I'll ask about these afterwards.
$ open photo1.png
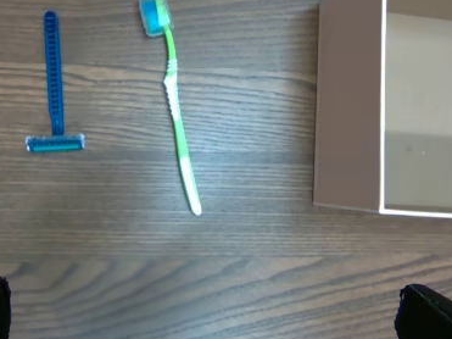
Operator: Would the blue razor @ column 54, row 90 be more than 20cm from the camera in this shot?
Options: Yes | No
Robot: Yes
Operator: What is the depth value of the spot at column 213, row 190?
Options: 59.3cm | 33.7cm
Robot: 33.7cm
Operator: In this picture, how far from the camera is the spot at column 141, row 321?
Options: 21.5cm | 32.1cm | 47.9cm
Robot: 32.1cm
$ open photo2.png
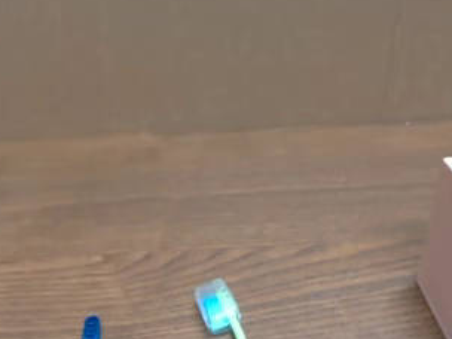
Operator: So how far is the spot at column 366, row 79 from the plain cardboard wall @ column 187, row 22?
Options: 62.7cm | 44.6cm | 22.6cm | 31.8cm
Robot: 22.6cm
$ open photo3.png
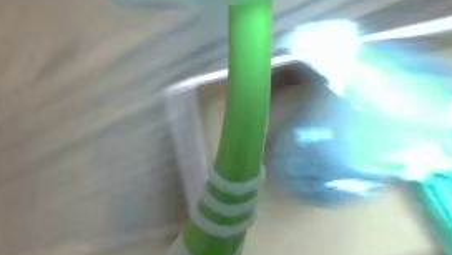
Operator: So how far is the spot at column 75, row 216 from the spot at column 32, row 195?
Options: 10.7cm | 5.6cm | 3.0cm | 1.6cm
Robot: 3.0cm
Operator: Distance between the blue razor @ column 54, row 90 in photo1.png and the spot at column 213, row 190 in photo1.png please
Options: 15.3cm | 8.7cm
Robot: 15.3cm
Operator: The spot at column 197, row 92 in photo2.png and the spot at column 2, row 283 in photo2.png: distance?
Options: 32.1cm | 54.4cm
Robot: 32.1cm
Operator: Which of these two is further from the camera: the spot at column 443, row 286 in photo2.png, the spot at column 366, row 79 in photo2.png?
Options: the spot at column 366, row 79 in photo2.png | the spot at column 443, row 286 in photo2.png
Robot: the spot at column 366, row 79 in photo2.png
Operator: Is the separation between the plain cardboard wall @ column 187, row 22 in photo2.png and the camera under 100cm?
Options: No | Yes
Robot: Yes
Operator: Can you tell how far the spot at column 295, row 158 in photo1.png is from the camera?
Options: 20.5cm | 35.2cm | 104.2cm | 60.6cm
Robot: 35.2cm
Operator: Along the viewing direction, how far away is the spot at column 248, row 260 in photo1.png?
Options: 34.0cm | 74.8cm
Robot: 34.0cm
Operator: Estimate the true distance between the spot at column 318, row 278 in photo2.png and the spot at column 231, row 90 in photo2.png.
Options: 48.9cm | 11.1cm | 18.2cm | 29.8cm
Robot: 29.8cm
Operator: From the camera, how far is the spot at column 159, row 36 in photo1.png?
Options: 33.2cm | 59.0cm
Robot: 33.2cm
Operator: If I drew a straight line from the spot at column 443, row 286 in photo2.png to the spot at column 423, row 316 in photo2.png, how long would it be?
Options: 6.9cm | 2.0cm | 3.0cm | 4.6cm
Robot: 3.0cm
